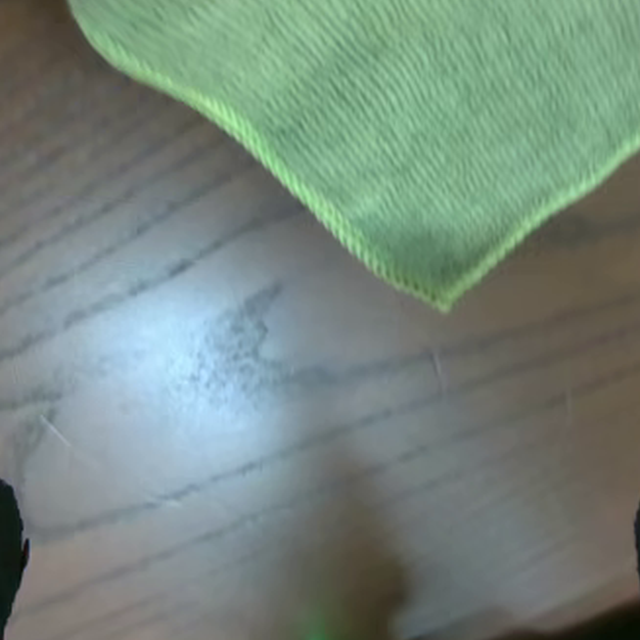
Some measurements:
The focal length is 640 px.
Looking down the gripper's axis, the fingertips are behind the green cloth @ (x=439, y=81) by 8.3 cm.
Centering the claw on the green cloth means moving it 2.7 cm right and 5.5 cm up.
